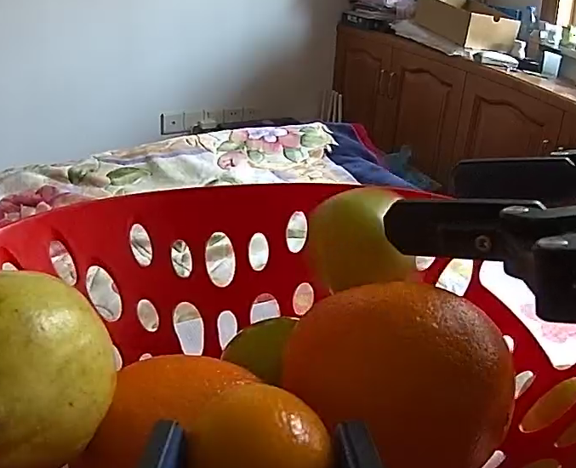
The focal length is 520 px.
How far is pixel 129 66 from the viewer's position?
5.997 feet

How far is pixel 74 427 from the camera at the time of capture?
4.76 inches

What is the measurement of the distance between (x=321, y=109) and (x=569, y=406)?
221.0 cm

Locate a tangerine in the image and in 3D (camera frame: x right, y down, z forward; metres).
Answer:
(260, 448), at (-0.006, 0.045, 0.104)

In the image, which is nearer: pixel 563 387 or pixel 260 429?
pixel 260 429

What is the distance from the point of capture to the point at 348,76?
2.125 m

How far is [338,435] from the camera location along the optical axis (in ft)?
0.364

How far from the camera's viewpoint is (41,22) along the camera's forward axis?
1.593 m

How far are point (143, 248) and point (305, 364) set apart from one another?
12.0cm

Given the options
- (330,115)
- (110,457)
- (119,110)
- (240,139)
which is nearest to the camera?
(110,457)

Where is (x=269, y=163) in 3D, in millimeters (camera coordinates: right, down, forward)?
(-43, -165, 1223)

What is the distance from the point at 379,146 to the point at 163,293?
74.14 inches

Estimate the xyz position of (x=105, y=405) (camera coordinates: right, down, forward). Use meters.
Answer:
(-0.053, 0.049, 0.139)

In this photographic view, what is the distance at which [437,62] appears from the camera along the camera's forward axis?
1659 millimetres

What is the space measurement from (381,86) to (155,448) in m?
1.994

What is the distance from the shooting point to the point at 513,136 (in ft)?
4.744

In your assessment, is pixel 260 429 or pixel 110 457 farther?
pixel 110 457

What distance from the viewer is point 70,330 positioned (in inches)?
4.92
